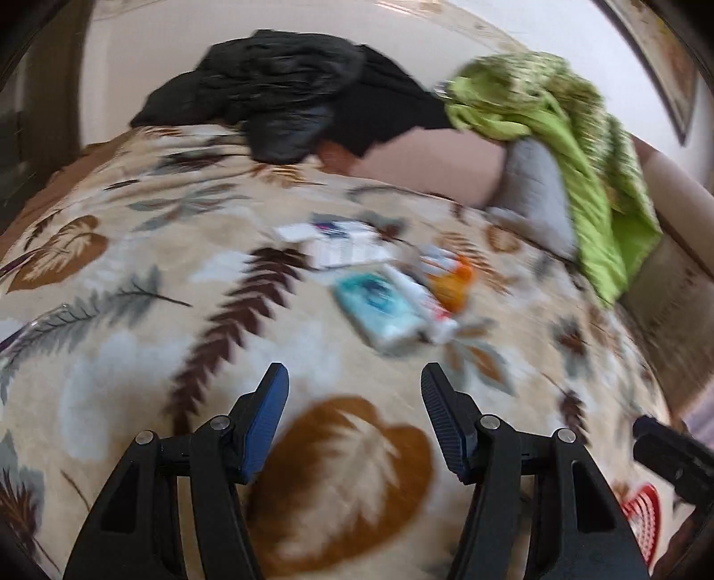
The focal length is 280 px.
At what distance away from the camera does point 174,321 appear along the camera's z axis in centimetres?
18.8

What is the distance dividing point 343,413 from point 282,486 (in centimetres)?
7.0

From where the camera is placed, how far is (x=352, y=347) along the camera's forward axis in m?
0.231

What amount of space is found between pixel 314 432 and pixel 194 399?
8.7 cm

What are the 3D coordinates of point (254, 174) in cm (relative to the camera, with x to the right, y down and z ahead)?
(-16.4, -19.9, 39.2)

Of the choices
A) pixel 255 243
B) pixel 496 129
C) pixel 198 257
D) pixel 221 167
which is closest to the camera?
pixel 198 257

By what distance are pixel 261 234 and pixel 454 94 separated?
0.619 meters

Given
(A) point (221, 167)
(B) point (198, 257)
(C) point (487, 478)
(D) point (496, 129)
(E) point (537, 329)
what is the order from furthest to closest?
1. (D) point (496, 129)
2. (A) point (221, 167)
3. (E) point (537, 329)
4. (B) point (198, 257)
5. (C) point (487, 478)

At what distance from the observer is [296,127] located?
1.426ft

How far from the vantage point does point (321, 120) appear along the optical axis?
0.454 metres

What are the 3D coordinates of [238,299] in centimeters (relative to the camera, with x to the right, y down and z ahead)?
(-10.4, 0.2, 22.8)

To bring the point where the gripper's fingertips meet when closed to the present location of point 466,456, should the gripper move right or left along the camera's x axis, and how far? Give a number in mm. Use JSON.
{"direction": "right", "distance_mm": 31}

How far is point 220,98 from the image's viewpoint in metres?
0.388

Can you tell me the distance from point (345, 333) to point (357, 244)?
104 millimetres

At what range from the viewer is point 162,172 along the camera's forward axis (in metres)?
0.330

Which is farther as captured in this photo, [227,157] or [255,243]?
[227,157]

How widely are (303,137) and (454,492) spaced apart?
1.832ft

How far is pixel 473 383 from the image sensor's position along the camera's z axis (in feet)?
0.771

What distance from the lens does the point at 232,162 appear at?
40.2 centimetres

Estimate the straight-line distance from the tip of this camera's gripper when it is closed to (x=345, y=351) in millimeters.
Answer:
96

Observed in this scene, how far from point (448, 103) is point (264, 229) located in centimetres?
59.5

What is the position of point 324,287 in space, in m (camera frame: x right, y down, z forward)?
(-0.031, -0.009, 0.271)

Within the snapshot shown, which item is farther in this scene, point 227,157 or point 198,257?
point 227,157

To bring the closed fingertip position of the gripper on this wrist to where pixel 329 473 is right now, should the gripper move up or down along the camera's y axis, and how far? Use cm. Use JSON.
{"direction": "down", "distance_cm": 7.8}

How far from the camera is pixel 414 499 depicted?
0.146 meters

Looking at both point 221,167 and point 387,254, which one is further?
point 221,167

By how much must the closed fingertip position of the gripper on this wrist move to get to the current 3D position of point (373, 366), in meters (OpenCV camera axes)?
(0.015, 0.023, 0.092)
